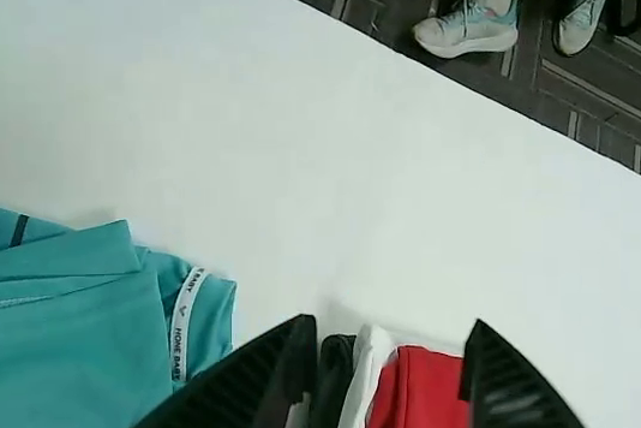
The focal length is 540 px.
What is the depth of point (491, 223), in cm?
40.7
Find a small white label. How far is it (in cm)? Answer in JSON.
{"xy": [181, 315], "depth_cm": 29.4}
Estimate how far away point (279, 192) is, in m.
0.36
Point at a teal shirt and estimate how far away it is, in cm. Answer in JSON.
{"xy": [61, 310], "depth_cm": 27.9}
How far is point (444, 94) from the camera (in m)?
0.42
